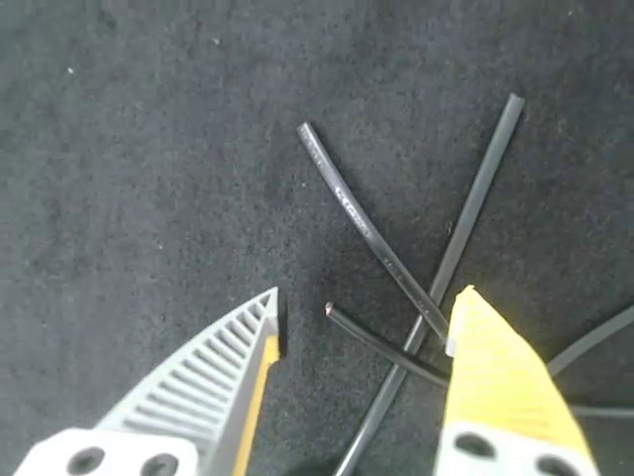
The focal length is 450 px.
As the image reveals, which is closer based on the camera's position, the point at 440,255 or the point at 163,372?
the point at 163,372

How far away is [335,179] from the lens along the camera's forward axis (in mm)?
134

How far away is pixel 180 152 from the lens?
5.35 inches

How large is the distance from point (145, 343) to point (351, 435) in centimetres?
7.3

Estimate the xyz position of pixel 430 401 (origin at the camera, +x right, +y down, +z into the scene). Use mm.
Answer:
(39, 53, 143)

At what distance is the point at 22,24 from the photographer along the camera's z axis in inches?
5.22

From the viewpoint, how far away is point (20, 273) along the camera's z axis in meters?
0.145

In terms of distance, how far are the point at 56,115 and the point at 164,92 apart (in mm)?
34

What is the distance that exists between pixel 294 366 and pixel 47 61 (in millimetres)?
119

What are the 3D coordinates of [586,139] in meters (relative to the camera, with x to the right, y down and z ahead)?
(0.080, -0.027, 0.130)

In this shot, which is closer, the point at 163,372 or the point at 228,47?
the point at 163,372

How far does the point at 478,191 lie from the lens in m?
0.132

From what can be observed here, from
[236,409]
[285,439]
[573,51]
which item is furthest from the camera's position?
[285,439]

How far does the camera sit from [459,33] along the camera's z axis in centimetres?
12.7

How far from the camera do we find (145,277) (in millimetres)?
143

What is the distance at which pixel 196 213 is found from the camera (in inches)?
5.45

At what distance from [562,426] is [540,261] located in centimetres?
6.6

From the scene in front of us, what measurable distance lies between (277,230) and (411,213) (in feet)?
0.134

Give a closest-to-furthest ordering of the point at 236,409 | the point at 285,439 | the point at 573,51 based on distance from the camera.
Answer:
the point at 236,409 < the point at 573,51 < the point at 285,439

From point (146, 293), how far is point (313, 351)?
5.6 cm

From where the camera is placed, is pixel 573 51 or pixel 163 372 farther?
pixel 573 51

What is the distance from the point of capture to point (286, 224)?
138 millimetres

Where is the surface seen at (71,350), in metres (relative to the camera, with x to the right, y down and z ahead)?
(-0.077, 0.039, 0.148)
